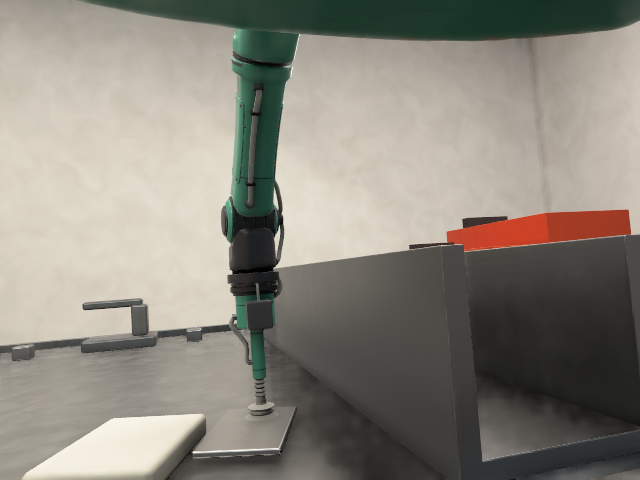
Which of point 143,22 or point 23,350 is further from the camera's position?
point 143,22

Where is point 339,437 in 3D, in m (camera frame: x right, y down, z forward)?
(0.024, 0.241, 0.581)

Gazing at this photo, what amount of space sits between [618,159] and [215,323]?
516.3cm

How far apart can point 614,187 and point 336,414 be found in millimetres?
6269

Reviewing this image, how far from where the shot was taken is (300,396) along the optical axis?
78.5 cm

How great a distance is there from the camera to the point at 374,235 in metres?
6.116

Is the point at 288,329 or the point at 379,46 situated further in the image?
the point at 379,46

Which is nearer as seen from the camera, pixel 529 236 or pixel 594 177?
pixel 529 236

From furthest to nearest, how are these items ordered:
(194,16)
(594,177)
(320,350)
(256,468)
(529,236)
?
1. (594,177)
2. (529,236)
3. (320,350)
4. (256,468)
5. (194,16)

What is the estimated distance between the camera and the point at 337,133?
20.001 feet

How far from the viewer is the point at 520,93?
22.606ft

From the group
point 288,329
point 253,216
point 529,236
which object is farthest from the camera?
point 529,236

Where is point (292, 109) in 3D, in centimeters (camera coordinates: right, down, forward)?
(-34.5, -163.7, 596.4)

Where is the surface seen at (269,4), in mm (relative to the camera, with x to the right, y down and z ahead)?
(-21, -96, 193)

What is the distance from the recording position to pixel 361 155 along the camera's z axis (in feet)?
20.206

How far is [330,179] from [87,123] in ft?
9.427

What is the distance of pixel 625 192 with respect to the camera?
5.625 meters

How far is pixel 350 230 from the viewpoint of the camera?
6.036 metres

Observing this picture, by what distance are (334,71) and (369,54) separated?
566 millimetres

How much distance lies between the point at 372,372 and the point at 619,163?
6.256 meters

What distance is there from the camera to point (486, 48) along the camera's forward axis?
6799mm

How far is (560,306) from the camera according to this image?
0.587 meters

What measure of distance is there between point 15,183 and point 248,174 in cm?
553.2
